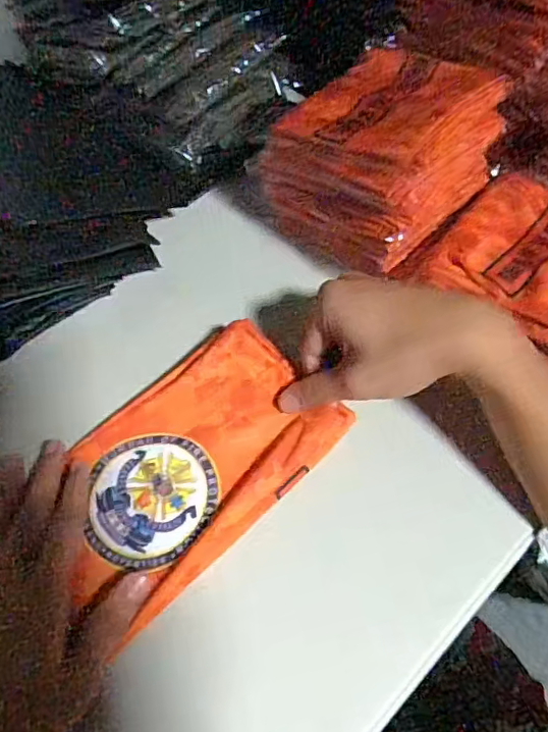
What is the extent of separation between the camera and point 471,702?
456 mm

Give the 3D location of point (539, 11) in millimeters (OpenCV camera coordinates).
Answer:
(172, -229, 366)

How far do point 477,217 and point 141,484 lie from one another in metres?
0.305

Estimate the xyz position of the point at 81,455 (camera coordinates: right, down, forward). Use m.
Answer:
(-0.127, 0.059, 0.375)

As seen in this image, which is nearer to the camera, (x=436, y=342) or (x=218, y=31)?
(x=436, y=342)

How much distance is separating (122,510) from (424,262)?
0.867 feet

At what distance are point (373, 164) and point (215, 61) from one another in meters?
0.207

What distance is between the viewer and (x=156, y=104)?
47.8 centimetres

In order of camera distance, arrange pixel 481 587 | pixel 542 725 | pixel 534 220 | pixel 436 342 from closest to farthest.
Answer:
pixel 436 342
pixel 481 587
pixel 534 220
pixel 542 725

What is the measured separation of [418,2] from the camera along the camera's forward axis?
1.360ft

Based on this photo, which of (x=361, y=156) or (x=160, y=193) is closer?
(x=361, y=156)

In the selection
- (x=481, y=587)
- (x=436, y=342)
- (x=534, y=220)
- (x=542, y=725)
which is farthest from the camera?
(x=542, y=725)

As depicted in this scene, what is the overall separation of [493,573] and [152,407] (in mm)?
245

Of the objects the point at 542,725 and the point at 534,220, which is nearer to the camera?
the point at 534,220

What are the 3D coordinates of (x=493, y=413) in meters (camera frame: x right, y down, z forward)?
(0.131, 0.028, 0.339)

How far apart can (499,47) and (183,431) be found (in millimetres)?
343

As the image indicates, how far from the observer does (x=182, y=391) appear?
386mm

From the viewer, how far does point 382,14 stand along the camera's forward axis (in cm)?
43.5

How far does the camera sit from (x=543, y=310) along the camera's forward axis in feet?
1.170

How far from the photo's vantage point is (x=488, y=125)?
1.277ft

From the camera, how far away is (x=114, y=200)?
0.476 meters

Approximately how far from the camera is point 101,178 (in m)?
0.475

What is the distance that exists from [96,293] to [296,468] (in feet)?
0.683
